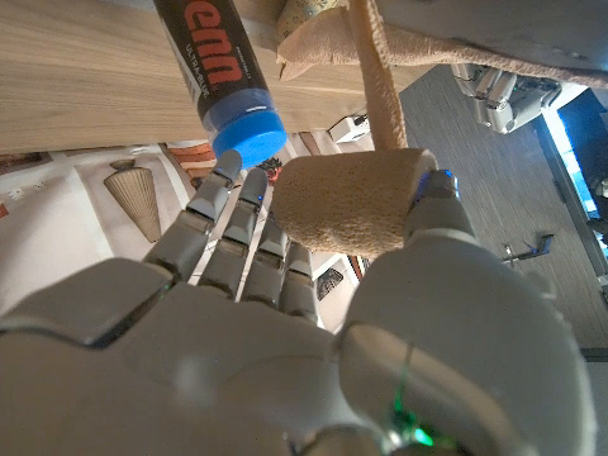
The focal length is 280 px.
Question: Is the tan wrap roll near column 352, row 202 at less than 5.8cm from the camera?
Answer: Nope

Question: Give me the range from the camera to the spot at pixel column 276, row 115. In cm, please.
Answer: About 23cm

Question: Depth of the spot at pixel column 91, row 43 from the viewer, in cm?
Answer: About 28cm

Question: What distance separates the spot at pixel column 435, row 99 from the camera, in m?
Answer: About 1.88m

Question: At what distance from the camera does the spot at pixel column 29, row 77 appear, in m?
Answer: About 0.28m

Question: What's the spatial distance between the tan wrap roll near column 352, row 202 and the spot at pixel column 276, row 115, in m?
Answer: About 0.15m

